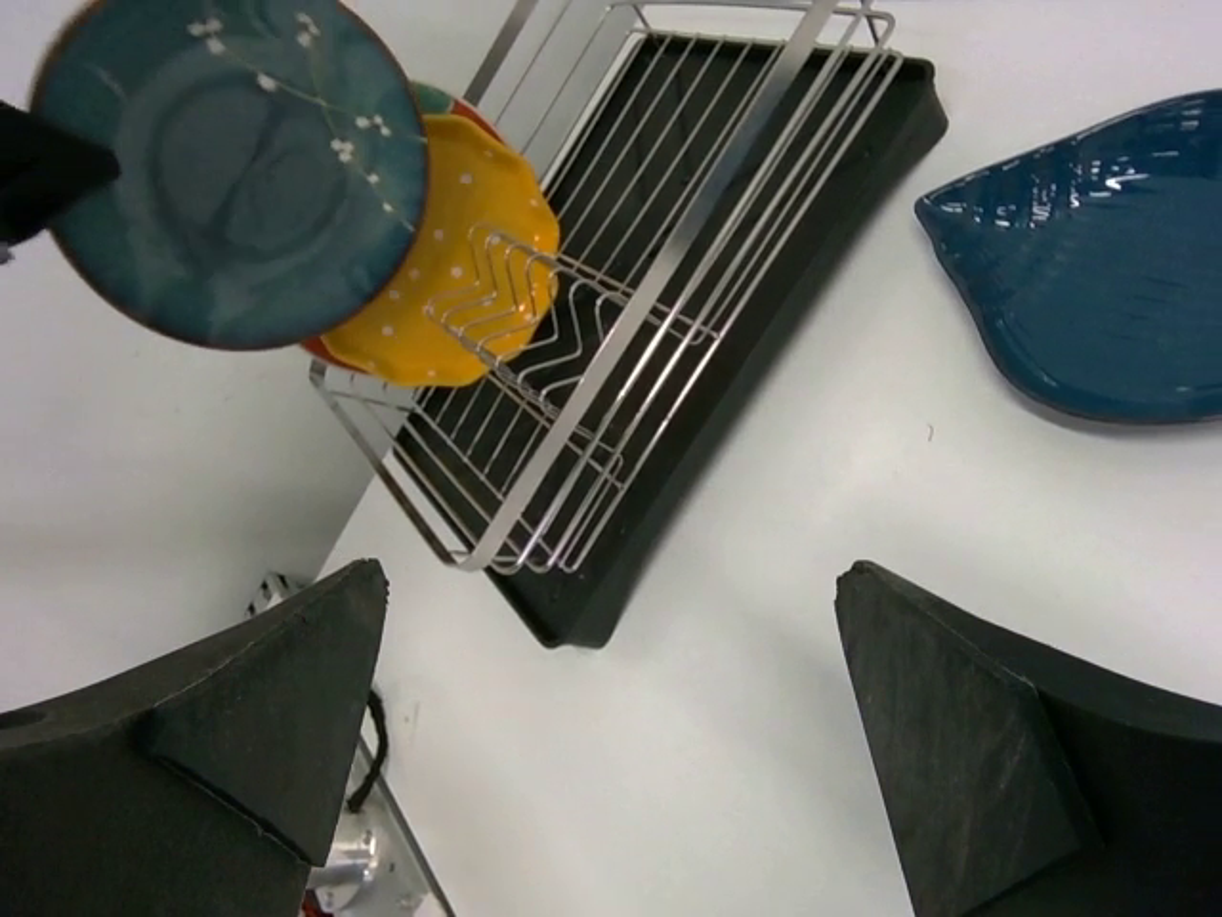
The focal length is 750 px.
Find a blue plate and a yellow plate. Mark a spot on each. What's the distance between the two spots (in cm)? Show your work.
Blue plate: pixel (1079, 247), depth ≈ 36.2 cm
Yellow plate: pixel (461, 268), depth ≈ 56.4 cm
Gap in the image plane ≈ 34.7 cm
Depth gap = 56.4 - 36.2 = 20.2 cm
Straight-line distance = √(gap in the image plane² + depth gap²) = √(34.7² + 20.2²) = 40.2 cm
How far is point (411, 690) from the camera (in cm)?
60.9
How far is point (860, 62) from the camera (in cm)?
43.3
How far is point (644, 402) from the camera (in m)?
0.432
